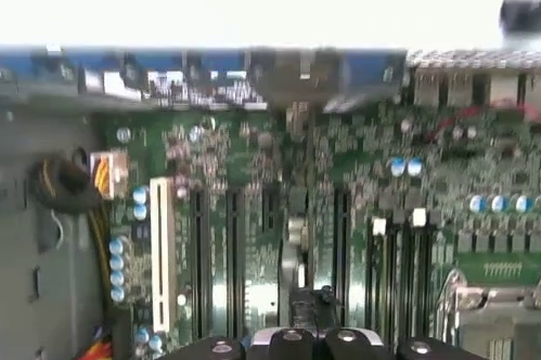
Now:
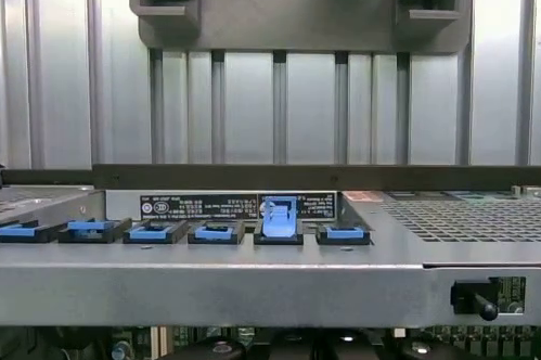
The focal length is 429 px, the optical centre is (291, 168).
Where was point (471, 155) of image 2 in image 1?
hidden
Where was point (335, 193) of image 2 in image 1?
hidden
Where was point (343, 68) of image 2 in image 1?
out of view
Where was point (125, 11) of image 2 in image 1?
out of view
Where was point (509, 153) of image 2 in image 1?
hidden
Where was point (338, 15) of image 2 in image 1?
out of view
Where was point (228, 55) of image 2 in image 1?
out of view
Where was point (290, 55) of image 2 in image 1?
out of view
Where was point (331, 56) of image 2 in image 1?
out of view
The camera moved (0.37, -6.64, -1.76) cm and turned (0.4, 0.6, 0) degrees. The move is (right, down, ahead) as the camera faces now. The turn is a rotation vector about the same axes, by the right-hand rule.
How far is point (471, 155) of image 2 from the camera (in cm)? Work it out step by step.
In image 1: hidden, so can't triangulate
Depth ~ 27.7 cm
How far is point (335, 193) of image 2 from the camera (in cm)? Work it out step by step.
In image 1: hidden, so can't triangulate
Depth ~ 26.0 cm
